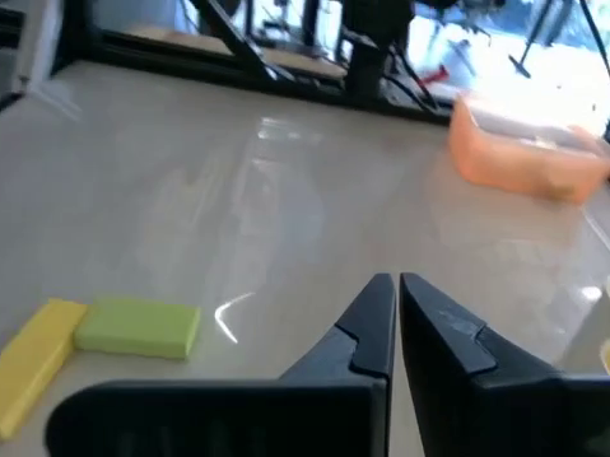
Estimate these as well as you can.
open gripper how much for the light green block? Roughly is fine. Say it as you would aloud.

Thirty-two millimetres.

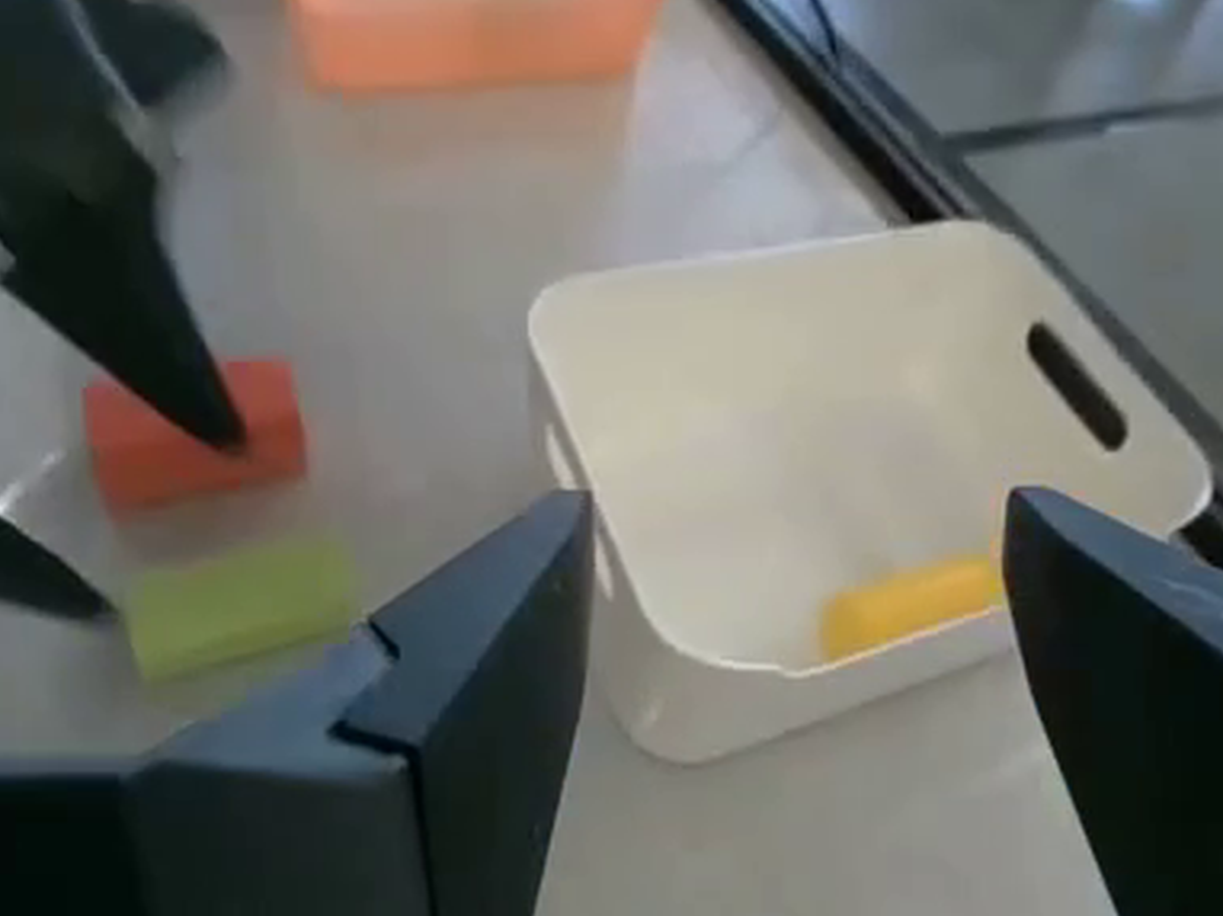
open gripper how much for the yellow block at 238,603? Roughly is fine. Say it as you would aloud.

Twenty-nine millimetres.

